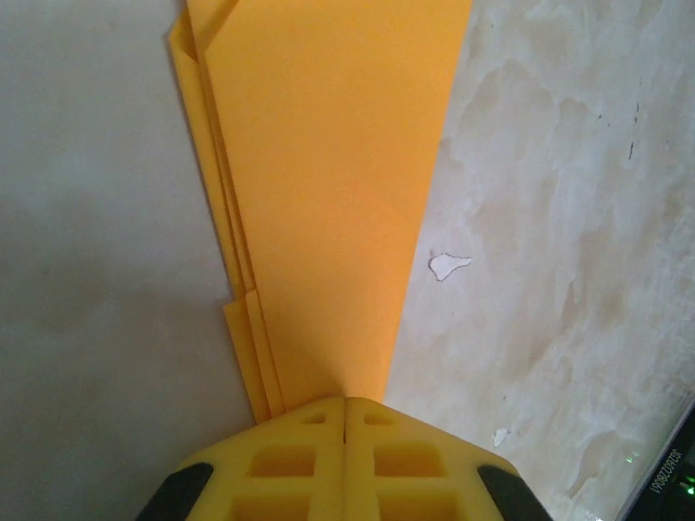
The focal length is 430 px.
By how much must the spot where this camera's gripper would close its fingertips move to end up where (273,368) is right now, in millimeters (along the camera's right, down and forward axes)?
(-13, -15, -13)

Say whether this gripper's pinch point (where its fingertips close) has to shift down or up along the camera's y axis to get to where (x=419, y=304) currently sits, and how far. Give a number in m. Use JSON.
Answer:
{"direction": "up", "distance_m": 0.024}

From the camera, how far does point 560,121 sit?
0.425 feet

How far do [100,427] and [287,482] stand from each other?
0.030m

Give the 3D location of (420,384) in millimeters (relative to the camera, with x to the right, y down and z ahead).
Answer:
(21, 31, 111)

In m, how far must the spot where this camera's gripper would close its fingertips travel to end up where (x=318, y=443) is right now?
0.024

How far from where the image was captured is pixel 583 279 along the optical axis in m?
0.160

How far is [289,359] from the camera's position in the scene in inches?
3.20

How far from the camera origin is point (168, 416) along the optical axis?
0.071m

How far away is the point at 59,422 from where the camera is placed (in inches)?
2.41

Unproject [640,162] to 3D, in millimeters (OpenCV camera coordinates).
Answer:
(123, -42, 174)

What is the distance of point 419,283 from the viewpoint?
0.103 metres

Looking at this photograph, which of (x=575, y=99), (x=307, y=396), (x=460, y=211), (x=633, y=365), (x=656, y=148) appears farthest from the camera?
(x=633, y=365)

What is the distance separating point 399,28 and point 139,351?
7.5cm

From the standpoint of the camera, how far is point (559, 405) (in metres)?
0.168

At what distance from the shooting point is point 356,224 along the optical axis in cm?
8.5

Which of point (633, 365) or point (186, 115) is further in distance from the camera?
point (633, 365)

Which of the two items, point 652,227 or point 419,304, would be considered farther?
point 652,227

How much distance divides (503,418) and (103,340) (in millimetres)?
126

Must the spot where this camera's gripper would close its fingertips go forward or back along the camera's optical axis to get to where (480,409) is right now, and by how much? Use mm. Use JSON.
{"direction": "forward", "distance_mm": 38}

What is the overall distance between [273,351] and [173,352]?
18 millimetres

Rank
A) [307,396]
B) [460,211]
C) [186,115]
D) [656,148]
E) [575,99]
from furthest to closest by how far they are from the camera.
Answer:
[656,148], [575,99], [460,211], [307,396], [186,115]

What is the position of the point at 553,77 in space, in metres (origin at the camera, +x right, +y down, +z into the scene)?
(0.062, -0.054, 0.123)

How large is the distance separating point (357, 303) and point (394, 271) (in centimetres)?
1.2

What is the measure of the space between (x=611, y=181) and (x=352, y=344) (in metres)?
0.131

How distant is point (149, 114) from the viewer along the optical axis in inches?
2.40
